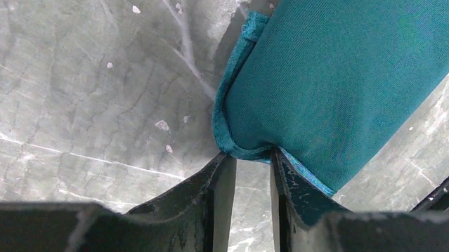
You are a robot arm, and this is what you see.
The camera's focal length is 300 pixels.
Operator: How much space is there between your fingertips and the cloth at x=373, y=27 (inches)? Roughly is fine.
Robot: Roughly 3 inches
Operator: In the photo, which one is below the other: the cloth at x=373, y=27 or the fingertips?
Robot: The fingertips
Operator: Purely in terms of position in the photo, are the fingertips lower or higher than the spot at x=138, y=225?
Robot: Higher
